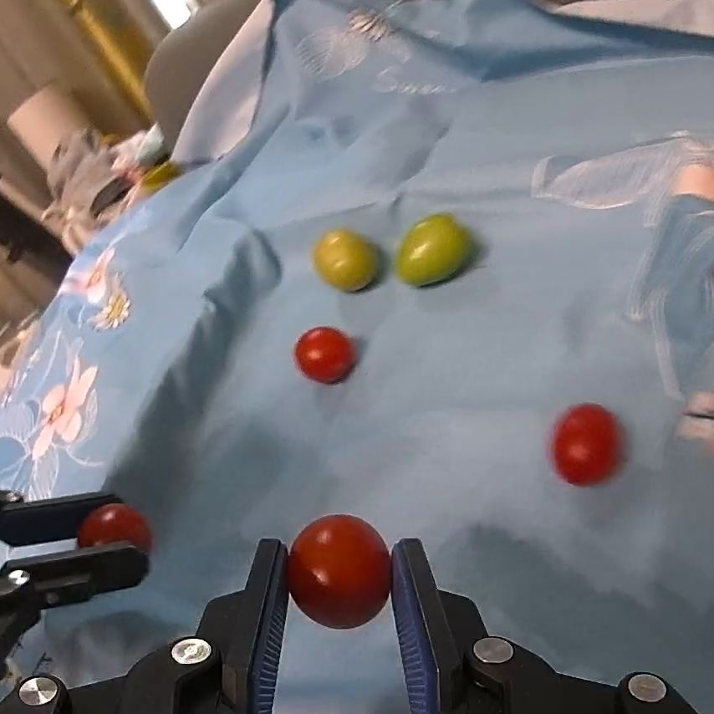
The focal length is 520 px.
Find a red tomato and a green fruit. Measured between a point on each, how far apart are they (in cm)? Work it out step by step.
Red tomato: at (339, 578), depth ≈ 11.3 cm
Green fruit: at (436, 249), depth ≈ 25.3 cm
Offset in the image plane ≈ 13.4 cm
Depth offset = 25.3 - 11.3 = 14.0 cm
Distance = √(offset in the image plane² + depth offset²) = √(13.4² + 14.0²) = 19.4 cm
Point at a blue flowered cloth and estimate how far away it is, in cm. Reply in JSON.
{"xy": [655, 193], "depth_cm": 21.0}
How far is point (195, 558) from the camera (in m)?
0.230
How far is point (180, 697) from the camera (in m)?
0.068
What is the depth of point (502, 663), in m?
0.074
